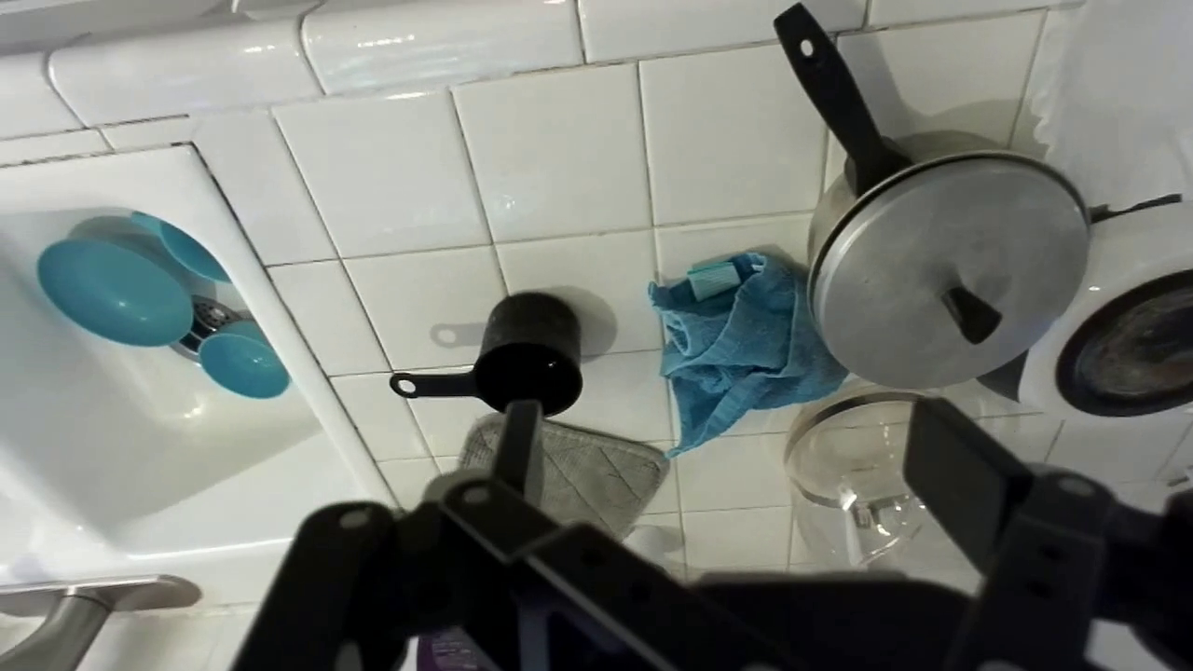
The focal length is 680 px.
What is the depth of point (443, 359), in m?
0.547
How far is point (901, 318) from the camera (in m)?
0.412
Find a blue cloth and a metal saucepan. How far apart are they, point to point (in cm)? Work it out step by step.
Blue cloth: pixel (747, 360), depth ≈ 45.8 cm
Metal saucepan: pixel (951, 222), depth ≈ 37.4 cm
Difference across the image ≈ 12.1 cm
Depth difference = 45.8 - 37.4 = 8.4 cm
Total distance = √(difference across the image² + depth difference²) = √(12.1² + 8.4²) = 14.7 cm
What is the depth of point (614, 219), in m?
0.458
